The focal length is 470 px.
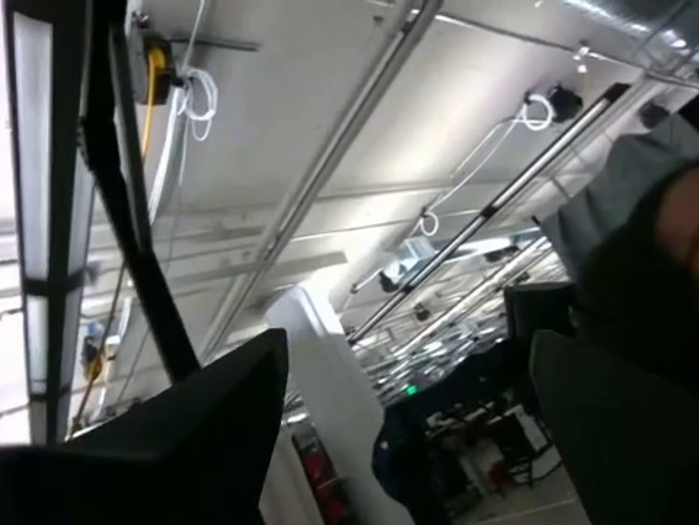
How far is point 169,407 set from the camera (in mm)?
68

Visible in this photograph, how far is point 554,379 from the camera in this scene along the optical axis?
0.093 metres

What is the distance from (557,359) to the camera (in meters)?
0.093

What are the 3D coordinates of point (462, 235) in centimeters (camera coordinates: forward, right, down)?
(277.4, 67.0, -15.9)

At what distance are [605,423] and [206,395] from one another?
65 mm

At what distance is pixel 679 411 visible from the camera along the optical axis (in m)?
0.065

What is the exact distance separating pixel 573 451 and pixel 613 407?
17 millimetres

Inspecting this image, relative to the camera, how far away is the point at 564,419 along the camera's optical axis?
0.089 meters

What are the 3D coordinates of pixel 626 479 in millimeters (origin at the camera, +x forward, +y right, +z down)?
(72, 44, 34)

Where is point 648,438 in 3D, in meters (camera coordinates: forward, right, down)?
(0.066, 0.044, 0.026)

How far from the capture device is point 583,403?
83 millimetres

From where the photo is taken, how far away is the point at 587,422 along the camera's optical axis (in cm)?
8.2

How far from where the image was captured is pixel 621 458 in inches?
2.88

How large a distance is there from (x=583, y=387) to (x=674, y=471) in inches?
0.89

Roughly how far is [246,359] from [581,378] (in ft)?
0.201

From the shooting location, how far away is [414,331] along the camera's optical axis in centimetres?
343.6
